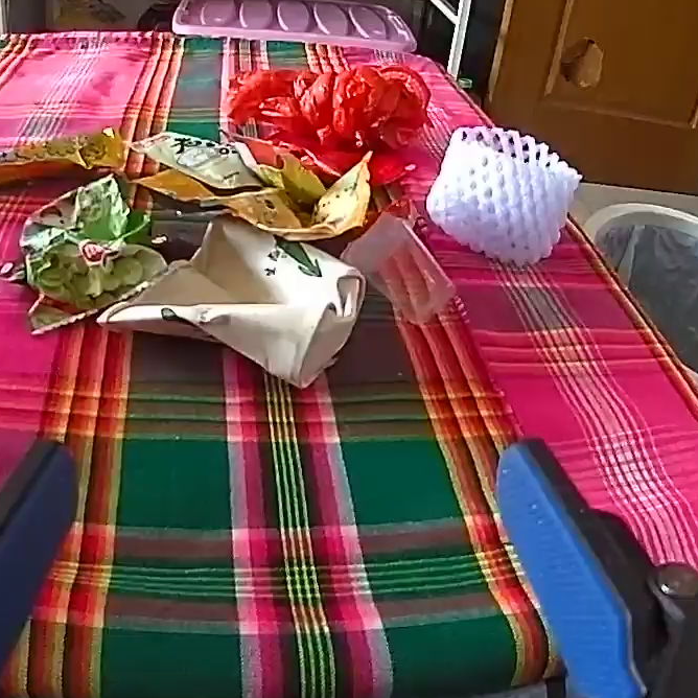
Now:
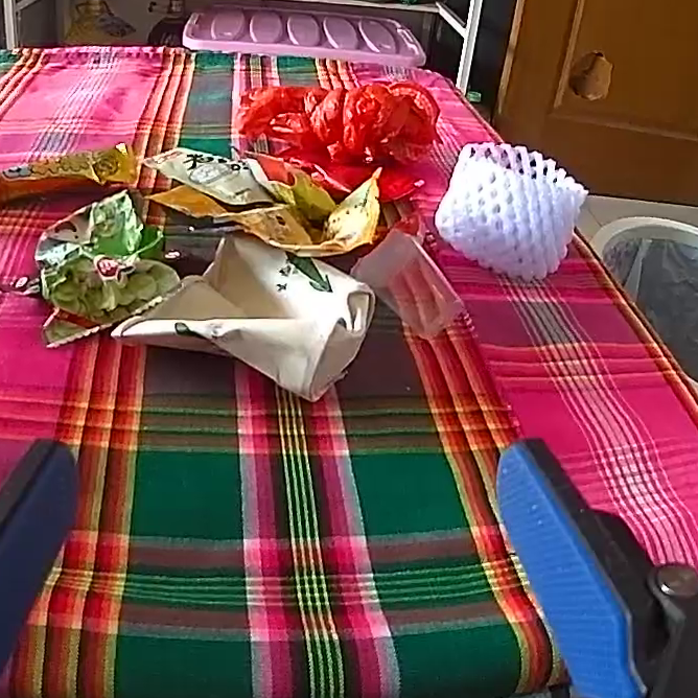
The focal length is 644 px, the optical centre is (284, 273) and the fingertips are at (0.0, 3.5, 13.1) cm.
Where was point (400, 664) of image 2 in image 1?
[393, 657]
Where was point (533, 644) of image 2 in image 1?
[528, 636]
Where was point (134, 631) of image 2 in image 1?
[121, 625]
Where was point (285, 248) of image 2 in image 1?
[274, 232]
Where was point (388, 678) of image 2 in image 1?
[380, 672]
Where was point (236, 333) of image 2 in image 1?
[224, 319]
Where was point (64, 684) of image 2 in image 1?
[49, 679]
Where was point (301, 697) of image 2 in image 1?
[291, 691]
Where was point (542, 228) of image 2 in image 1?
[535, 212]
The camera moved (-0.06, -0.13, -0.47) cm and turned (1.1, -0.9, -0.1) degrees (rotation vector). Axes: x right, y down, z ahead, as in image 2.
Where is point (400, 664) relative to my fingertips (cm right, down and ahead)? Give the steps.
Same point in image 1: (393, 657)
Lens distortion: too large to triangulate
Depth ≈ 15.2 cm
Right of the camera ≈ 3.2 cm
Down from the camera ≈ 10.7 cm
Offset = (right, down, depth) - fingertips = (3.2, 10.7, 15.2) - (0.0, 3.5, 13.1) = (3.2, 7.2, 2.1) cm
Between the fingers? no
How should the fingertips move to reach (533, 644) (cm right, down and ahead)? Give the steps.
Same point in image 1: (528, 636)
Lens distortion: too large to triangulate
Depth ≈ 15.5 cm
Right of the camera ≈ 7.2 cm
Down from the camera ≈ 10.8 cm
Offset = (right, down, depth) - fingertips = (7.2, 10.8, 15.5) - (0.0, 3.5, 13.1) = (7.2, 7.3, 2.4) cm
Between the fingers? no
